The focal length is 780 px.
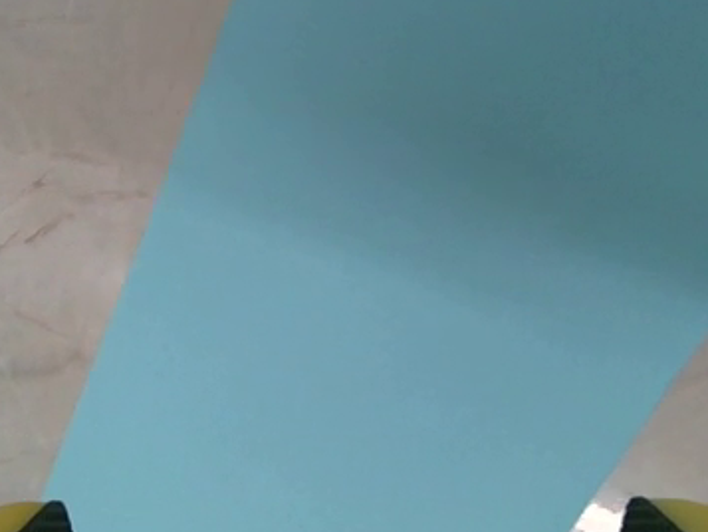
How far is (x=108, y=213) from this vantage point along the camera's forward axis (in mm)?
154

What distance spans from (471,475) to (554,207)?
0.054 metres

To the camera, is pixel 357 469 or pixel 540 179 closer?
pixel 540 179

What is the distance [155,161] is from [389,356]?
5.8 cm

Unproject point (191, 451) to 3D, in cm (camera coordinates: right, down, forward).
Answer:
(-3.4, 3.9, 16.3)

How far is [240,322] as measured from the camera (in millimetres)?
153

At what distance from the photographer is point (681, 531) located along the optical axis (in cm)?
8.0

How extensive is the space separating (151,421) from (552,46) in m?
0.108

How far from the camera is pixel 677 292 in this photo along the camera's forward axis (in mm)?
134

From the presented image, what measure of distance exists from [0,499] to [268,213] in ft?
0.316

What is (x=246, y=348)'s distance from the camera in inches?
6.07

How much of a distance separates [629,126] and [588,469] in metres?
0.063

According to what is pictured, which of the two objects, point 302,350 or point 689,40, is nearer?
point 689,40

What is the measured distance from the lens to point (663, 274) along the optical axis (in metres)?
0.134

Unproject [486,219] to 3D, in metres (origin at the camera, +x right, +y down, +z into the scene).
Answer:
(0.023, -0.008, 0.138)

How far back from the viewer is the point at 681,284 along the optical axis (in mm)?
133

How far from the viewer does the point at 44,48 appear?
148 mm

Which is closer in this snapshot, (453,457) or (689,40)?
(689,40)

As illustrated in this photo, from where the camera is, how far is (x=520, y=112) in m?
0.132

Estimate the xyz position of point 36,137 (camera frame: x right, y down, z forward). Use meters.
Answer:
(-0.063, -0.026, 0.153)
